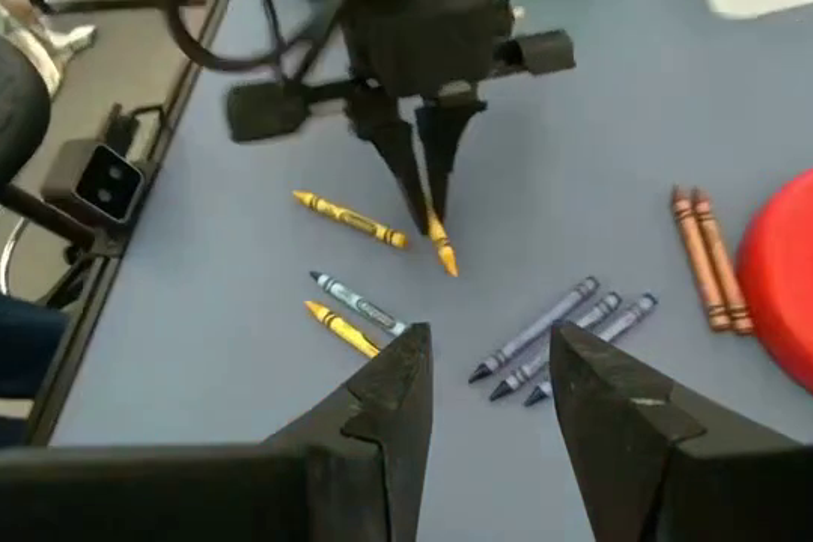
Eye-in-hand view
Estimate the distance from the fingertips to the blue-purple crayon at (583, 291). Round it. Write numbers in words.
Eighteen centimetres
